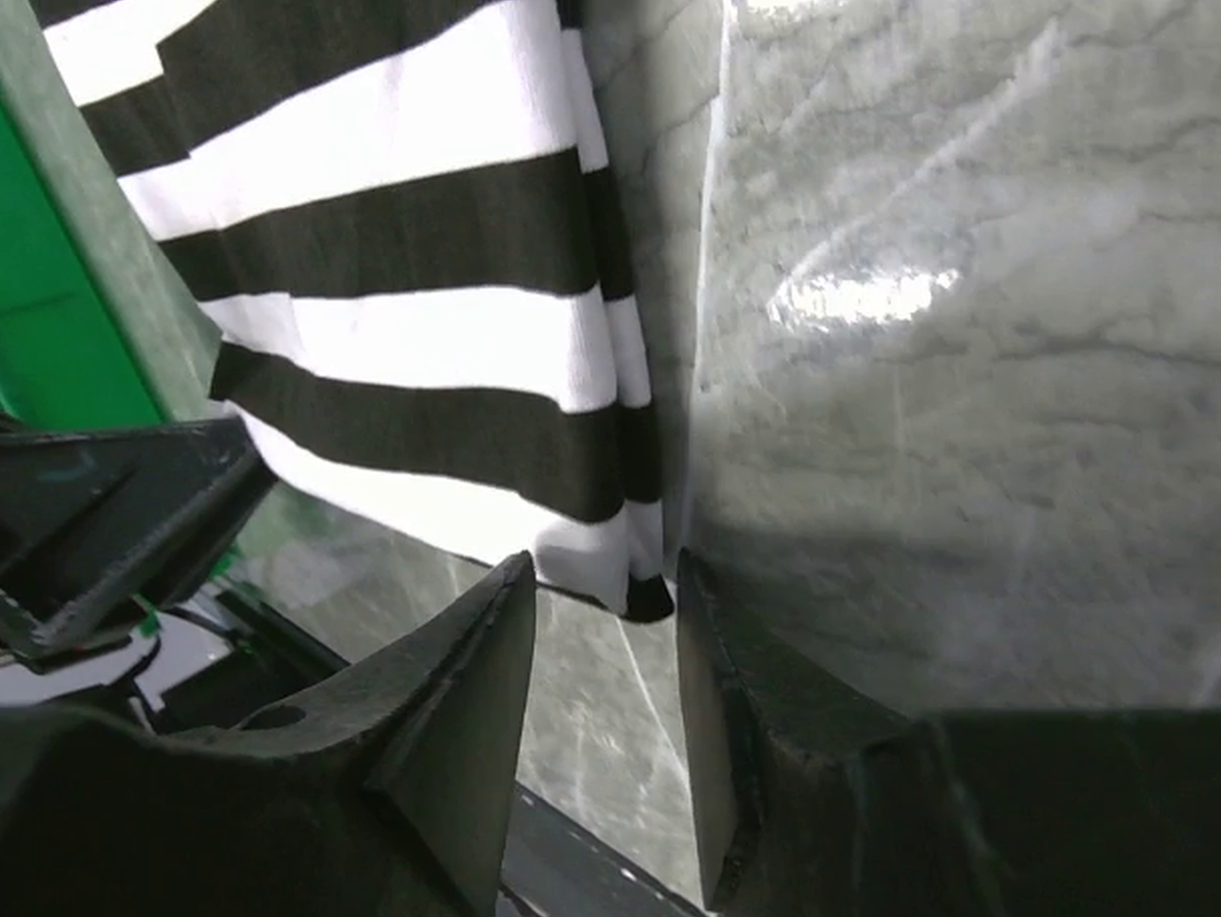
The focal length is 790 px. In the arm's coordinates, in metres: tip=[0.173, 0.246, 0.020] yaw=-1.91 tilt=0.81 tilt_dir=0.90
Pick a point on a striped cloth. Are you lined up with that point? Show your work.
Striped cloth: pixel (371, 184)
Where the gripper would land if it went straight down: (604, 575)
Offset right in the picture ≈ -0.053 m
Offset up in the picture ≈ 0.062 m
Picture right, in the arm's axes = (cos(yaw), sin(yaw)) = (cos(-1.91), sin(-1.91)) = (-0.333, -0.943)
Picture up, in the arm's axes = (-sin(yaw), cos(yaw)) = (0.943, -0.333)
Move = offset right × picture right + offset up × picture up = -0.053 × (-0.333, -0.943) + 0.062 × (0.943, -0.333) = (0.076, 0.029) m
Goal = tip + move = (0.173, 0.246) + (0.076, 0.029) = (0.249, 0.275) m
Distance to move = √(0.076² + 0.029²) = 0.081 m
Lined up (within 0.02 m)? 0.081 ≥ 0.02, so no
